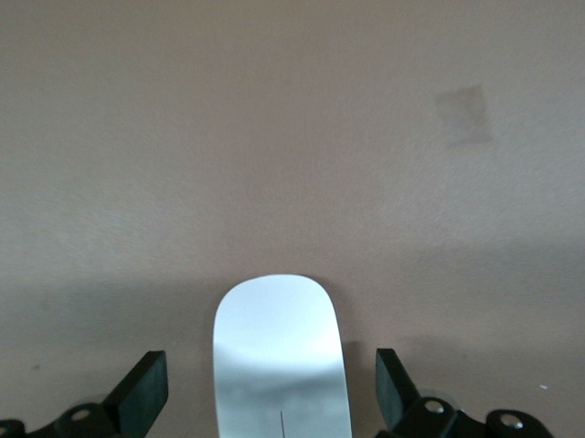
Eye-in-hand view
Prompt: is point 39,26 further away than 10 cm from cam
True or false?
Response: True.

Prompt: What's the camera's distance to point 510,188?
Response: About 17.7 cm from the camera.

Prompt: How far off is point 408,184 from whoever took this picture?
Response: Depth: 18.0 cm.

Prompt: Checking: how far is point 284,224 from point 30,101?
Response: Roughly 15.6 cm in a straight line.

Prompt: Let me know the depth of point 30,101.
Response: Somewhere near 19.3 cm.

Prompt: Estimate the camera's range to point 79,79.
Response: 19.2 cm.

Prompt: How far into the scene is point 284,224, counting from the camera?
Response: Point 284,224 sits about 18.1 cm away.

